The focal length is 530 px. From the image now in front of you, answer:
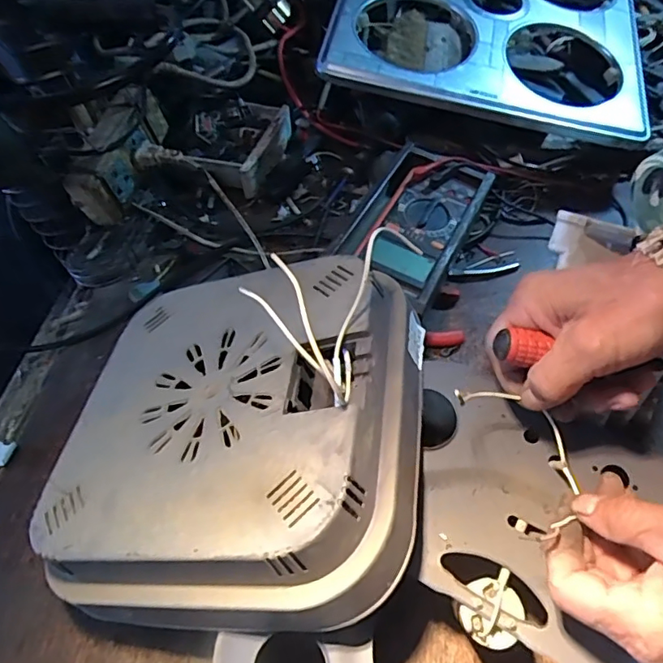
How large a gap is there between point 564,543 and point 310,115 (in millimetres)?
560

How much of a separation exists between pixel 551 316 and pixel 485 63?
0.405 m

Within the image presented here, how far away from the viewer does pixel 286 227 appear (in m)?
0.581

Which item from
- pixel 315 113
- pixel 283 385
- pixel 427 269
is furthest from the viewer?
pixel 315 113

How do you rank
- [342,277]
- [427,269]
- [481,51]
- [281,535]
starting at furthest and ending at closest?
[481,51]
[427,269]
[342,277]
[281,535]

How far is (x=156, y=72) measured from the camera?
581 millimetres

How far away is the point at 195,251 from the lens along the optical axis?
57.6 centimetres

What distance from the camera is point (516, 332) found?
0.302 meters

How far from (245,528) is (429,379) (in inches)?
6.43

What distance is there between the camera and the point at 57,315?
56.0 cm

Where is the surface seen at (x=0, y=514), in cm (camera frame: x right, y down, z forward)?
(-26.7, 14.7, 43.0)

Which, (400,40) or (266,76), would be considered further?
(266,76)

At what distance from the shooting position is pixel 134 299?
54.4cm

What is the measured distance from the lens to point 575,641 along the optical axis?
11.51 inches

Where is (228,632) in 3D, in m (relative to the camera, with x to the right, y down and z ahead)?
(-0.059, 0.174, 0.307)

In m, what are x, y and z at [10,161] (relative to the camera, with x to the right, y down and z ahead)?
(-0.261, -0.138, 0.430)

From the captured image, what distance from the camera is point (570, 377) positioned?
27.9 centimetres

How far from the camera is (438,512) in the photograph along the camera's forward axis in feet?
1.102

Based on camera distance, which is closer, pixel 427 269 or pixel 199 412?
pixel 199 412

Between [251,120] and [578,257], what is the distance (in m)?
0.437

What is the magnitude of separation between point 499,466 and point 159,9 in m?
0.406

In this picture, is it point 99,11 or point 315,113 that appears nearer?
point 99,11

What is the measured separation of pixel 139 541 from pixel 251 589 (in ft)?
0.227
